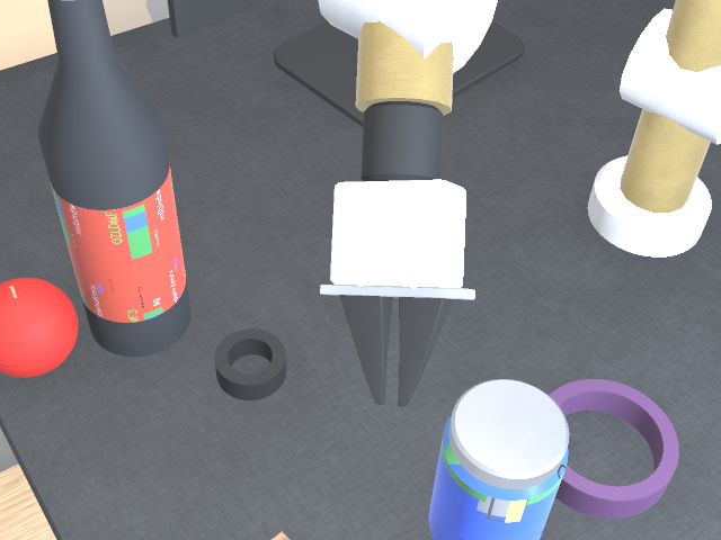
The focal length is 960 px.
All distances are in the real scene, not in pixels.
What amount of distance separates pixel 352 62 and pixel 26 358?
0.455 m

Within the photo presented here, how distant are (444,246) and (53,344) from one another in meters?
0.294

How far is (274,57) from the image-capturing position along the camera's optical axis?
3.153 feet

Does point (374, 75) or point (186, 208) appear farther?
point (186, 208)

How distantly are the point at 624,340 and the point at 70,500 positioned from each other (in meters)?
0.419

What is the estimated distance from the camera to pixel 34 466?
64.8cm

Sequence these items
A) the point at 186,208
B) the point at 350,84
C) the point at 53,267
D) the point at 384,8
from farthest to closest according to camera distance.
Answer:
the point at 350,84, the point at 186,208, the point at 53,267, the point at 384,8

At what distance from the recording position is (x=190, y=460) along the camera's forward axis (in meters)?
0.655

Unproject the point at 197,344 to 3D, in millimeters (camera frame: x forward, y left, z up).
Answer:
(722, 122, -56)

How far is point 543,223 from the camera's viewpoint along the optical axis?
2.702ft

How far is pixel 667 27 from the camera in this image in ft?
2.298

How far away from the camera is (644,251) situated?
79.2 centimetres

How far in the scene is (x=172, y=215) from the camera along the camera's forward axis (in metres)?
0.650

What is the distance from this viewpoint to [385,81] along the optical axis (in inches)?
21.64

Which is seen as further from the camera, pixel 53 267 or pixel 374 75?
pixel 53 267

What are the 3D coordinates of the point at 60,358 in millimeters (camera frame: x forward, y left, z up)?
(677, 210, -62)

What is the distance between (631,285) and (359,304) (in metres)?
0.303

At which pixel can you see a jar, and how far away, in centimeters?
(499, 464), 52.4 centimeters
